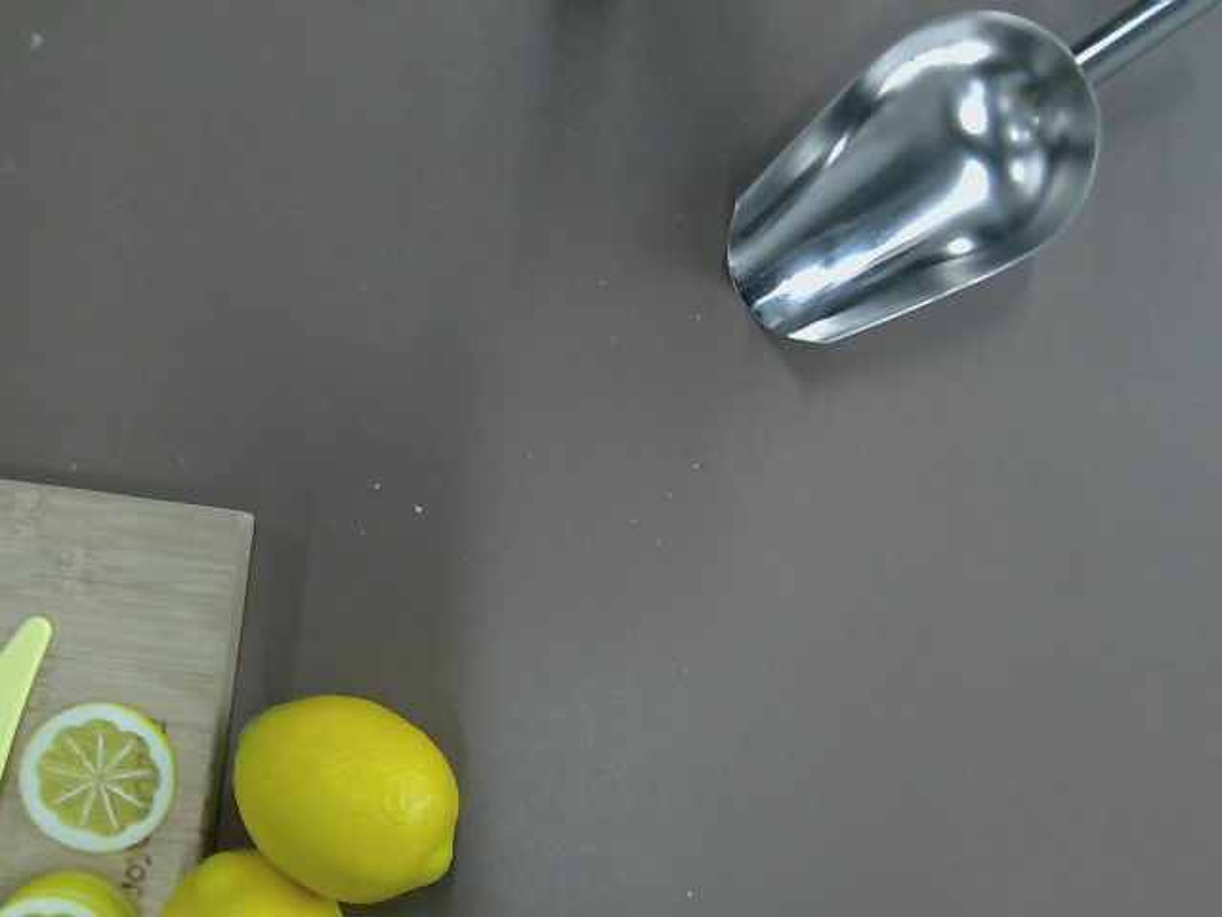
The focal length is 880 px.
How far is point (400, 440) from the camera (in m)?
0.369
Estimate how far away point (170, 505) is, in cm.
35.1
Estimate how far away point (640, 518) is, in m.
0.374
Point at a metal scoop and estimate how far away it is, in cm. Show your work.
Position in the image: (951, 157)
Opposite edges: (892, 49), (1053, 236)
Size in the image = sqrt((1053 - 892)**2 + (236 - 49)**2) = 247 px
True size ~ 9.7 cm
Depth = focal length * true size / size in the image = 880 * 9.7 / 247 = 34.6 cm
